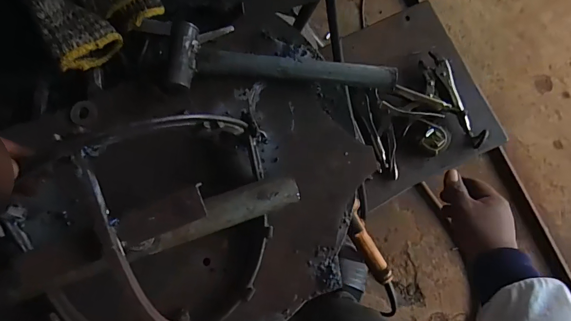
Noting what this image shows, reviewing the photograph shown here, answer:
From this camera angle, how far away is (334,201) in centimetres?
39.8

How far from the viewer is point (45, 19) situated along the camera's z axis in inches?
14.32

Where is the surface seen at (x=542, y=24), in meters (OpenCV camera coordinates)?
(0.989, -0.526, 1.470)

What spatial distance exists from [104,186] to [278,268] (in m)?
0.206

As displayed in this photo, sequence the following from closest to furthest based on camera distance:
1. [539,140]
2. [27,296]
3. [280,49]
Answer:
1. [27,296]
2. [280,49]
3. [539,140]

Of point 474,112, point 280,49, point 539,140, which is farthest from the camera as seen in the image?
point 539,140

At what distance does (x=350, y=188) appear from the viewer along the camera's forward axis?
15.92 inches

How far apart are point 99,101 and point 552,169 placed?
138.8 centimetres

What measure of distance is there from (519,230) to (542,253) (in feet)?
0.289

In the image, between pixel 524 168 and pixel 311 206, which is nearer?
pixel 311 206

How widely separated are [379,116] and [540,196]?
2.878 feet

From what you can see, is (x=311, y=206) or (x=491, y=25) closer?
(x=311, y=206)

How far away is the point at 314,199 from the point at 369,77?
142 millimetres

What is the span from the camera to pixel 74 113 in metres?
0.423

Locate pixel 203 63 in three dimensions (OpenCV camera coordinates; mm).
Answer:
(-90, -107, 419)

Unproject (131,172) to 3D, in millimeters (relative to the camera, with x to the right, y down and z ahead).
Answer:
(-167, 14, 416)

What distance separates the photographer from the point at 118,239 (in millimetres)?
289

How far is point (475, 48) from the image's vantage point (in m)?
1.394

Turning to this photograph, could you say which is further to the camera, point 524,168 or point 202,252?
point 524,168

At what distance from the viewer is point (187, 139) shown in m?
0.421

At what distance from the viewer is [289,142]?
1.359 ft

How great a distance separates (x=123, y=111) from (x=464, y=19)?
4.559 ft

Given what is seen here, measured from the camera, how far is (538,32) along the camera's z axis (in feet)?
4.752
